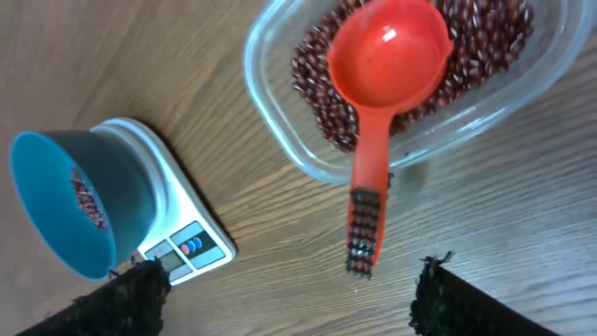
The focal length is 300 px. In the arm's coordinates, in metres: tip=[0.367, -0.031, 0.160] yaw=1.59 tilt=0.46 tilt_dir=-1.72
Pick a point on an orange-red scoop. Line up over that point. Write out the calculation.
Orange-red scoop: at (387, 56)
Where the gripper would land: (365, 180)
Error right in the picture ≈ -0.001 m
Error up in the picture ≈ 0.065 m
Picture right, in the arm's axes = (cos(yaw), sin(yaw)) = (cos(1.59), sin(1.59)) = (-0.019, 1.000)
Picture up, in the arm's axes = (-sin(yaw), cos(yaw)) = (-1.000, -0.019)
Move = error right * picture right + error up * picture up = -0.001 * (-0.019, 1.000) + 0.065 * (-1.000, -0.019) = (-0.065, -0.002) m
Target = tip + move = (0.367, -0.031) + (-0.065, -0.002) = (0.302, -0.033) m
Length of the move = sqrt((-0.065)^2 + (-0.002)^2) = 0.065 m
Lined up to begin with (within 0.02 m)? 0.065 >= 0.02, so no
